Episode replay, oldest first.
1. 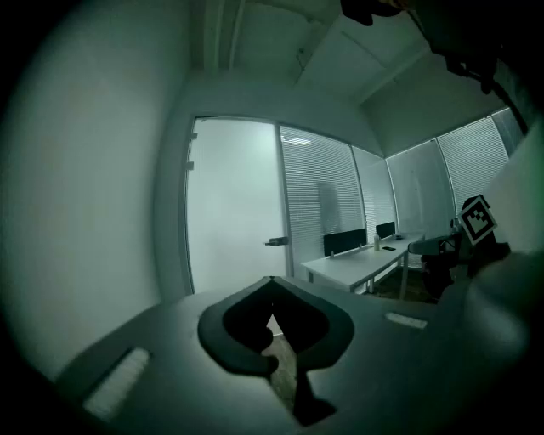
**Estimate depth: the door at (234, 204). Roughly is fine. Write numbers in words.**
One hundred seven centimetres

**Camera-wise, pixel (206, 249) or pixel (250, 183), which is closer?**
Pixel (206, 249)

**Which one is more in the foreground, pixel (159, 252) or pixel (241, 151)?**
Pixel (159, 252)

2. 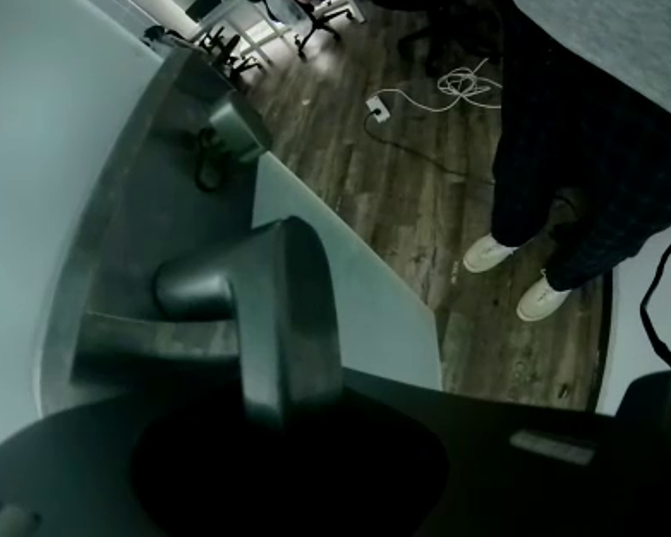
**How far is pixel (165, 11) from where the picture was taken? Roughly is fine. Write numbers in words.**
One hundred eighty-nine centimetres

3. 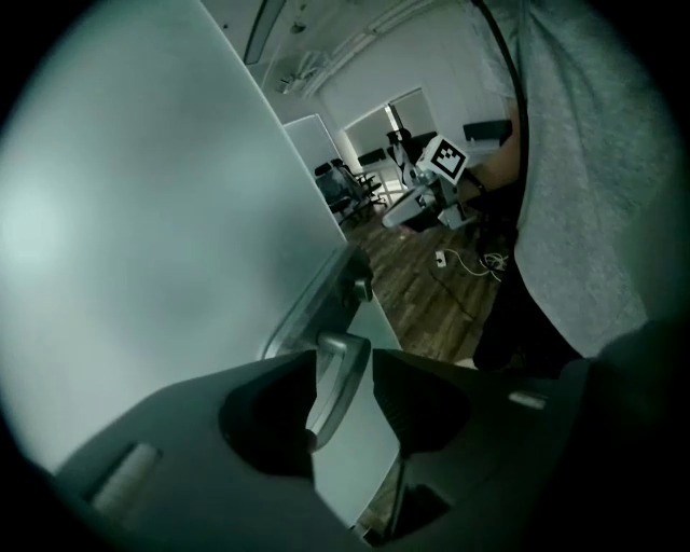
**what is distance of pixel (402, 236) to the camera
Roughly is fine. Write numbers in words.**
One hundred ninety-five centimetres

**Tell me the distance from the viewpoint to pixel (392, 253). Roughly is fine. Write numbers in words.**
One hundred seventy-nine centimetres

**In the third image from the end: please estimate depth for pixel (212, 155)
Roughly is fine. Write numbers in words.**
One hundred four centimetres

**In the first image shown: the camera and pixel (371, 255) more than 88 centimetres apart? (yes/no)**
Yes

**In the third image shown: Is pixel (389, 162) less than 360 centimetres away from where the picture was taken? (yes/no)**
Yes

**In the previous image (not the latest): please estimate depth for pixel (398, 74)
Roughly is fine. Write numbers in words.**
One hundred thirty-two centimetres

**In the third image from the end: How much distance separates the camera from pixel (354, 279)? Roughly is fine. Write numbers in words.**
Seventy-one centimetres

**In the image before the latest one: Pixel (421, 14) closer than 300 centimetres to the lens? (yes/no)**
Yes

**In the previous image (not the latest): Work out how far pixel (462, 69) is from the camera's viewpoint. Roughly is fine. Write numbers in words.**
One hundred thirteen centimetres

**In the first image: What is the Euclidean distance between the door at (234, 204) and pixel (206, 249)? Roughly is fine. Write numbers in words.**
Forty-five centimetres

